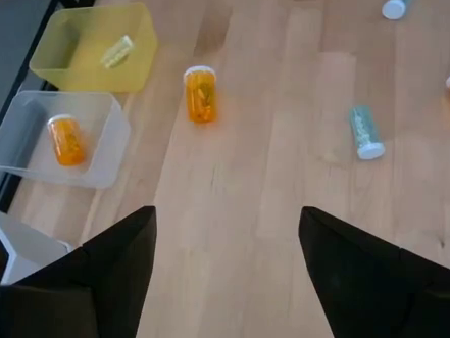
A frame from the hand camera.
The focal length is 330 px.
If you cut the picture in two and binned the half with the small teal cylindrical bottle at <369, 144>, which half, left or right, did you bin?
right
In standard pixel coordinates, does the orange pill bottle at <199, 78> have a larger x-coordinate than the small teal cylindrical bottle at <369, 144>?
no
